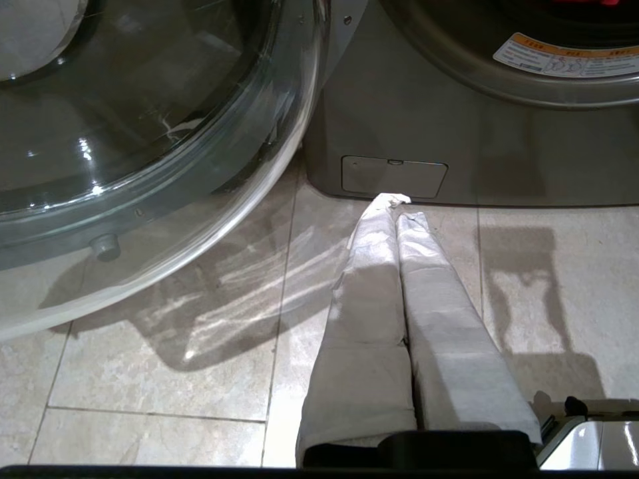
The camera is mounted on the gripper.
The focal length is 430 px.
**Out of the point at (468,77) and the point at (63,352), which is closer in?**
point at (468,77)

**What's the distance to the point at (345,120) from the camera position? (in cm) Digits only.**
59.3

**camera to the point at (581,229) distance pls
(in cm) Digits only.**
76.4

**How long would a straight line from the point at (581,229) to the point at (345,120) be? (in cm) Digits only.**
49.6

